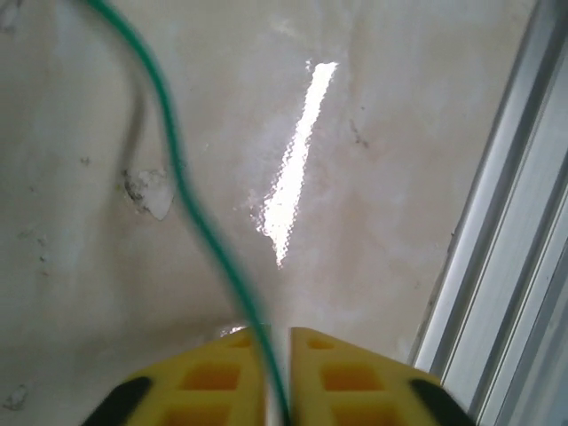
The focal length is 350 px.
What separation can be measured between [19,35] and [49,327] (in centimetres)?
6.8

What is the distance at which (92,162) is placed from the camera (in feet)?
0.271

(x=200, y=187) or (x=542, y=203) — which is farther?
(x=542, y=203)

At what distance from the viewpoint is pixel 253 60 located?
90mm

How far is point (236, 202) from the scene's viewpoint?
96mm

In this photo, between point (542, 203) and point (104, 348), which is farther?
point (542, 203)

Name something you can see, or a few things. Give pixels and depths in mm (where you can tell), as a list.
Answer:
- aluminium rail (497,266): 131 mm
- green cable (177,169)

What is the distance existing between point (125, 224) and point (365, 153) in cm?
7.0

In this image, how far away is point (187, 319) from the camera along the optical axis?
3.85 inches

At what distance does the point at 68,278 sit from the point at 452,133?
0.121 m

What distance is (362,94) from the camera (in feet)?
0.333

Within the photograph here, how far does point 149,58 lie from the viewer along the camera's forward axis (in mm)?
82

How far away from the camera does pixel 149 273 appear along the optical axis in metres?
0.092

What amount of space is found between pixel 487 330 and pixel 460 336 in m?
0.013

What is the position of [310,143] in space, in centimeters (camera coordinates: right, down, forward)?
(0.9, -2.1, 9.9)

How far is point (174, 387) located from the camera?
62mm

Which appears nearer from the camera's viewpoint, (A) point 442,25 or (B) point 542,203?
(A) point 442,25

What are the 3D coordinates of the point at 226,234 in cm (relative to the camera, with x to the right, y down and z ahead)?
(-1.4, 0.5, 9.7)
